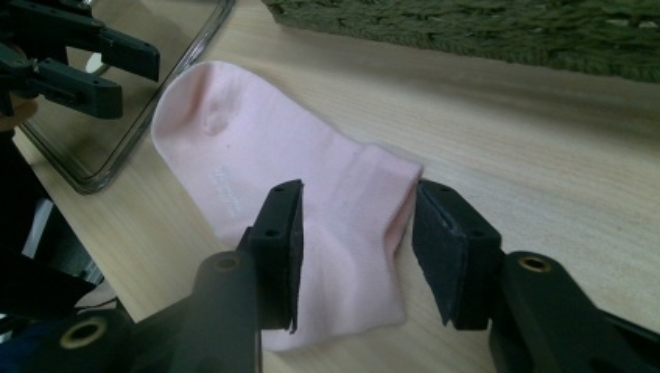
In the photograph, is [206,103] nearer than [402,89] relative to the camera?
No

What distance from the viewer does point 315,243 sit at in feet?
0.492

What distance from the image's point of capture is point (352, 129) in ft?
0.551

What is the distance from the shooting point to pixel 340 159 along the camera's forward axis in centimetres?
16.1

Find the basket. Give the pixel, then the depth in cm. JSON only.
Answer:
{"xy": [481, 30], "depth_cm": 13.7}

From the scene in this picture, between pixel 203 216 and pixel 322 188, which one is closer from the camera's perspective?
pixel 322 188

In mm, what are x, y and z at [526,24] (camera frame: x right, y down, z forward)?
(72, -59, 123)

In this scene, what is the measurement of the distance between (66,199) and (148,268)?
13.1cm

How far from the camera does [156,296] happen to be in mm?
183

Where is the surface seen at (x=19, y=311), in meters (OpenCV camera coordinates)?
(-0.388, 0.159, 0.422)

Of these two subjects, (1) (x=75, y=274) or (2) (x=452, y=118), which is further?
(1) (x=75, y=274)

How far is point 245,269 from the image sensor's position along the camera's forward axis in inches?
2.61

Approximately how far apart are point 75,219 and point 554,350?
297mm

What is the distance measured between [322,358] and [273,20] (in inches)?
8.39

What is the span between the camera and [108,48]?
0.224 meters

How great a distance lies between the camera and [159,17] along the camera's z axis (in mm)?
321

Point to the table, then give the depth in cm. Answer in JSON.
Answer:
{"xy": [545, 156], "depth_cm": 12.3}

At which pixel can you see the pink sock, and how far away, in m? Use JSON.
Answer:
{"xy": [312, 202], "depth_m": 0.160}

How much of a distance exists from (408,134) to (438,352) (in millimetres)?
89

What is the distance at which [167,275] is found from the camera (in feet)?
0.609
